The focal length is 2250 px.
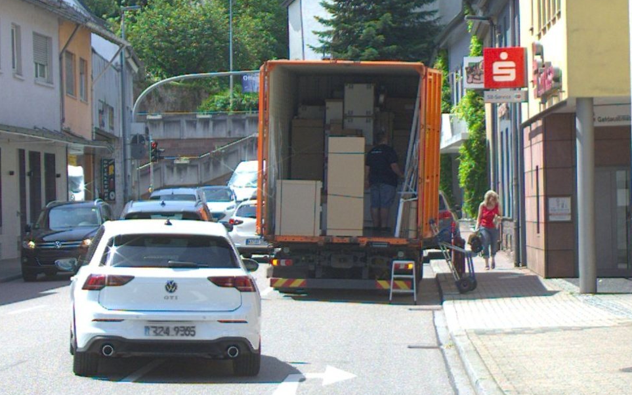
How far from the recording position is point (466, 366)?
74.4ft

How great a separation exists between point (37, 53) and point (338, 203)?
23.8 meters

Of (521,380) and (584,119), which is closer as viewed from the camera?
(521,380)

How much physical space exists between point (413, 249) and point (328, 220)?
1.59 meters

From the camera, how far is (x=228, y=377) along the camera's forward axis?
68.4ft

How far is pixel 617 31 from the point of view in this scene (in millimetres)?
35622

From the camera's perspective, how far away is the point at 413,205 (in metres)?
41.2

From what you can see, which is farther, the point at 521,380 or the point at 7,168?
the point at 7,168

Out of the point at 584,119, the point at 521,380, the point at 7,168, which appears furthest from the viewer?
the point at 7,168

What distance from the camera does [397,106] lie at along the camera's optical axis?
138 ft

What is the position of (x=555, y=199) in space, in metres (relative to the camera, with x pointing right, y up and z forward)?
(4.63, -0.04, 43.70)

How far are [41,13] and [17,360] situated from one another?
37.6 m

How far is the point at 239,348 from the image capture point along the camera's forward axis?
789 inches

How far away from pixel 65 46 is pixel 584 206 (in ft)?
82.0

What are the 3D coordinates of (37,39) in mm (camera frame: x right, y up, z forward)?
(-7365, 4150, 59246)

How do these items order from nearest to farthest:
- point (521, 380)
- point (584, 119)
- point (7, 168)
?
1. point (521, 380)
2. point (584, 119)
3. point (7, 168)

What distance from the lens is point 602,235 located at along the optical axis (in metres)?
41.7

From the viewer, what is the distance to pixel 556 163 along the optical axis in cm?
4243

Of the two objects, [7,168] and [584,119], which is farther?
[7,168]

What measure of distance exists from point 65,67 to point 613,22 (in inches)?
1178

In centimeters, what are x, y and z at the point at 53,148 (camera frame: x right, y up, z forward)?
(-704, 131, 6016)

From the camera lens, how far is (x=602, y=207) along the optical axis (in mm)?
41656

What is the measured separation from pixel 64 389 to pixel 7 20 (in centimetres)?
3689
